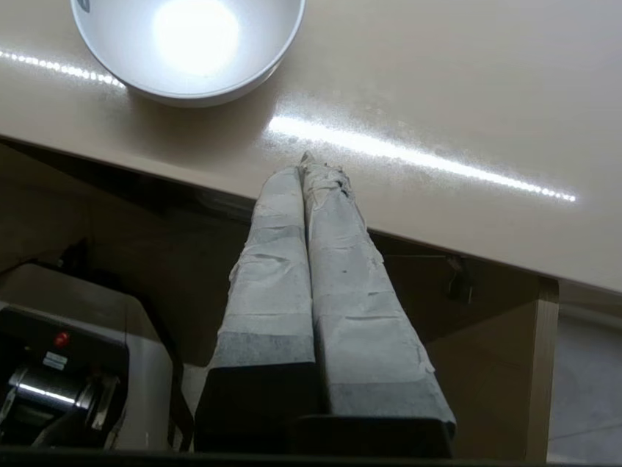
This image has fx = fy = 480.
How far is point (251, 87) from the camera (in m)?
0.24
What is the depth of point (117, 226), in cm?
125.0
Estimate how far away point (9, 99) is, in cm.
28.5
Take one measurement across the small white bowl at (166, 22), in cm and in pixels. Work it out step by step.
Physical size ≈ 11.0 cm
Endpoints: (76, 22), (300, 22)
Size in the image = 300 - 76 = 224 px
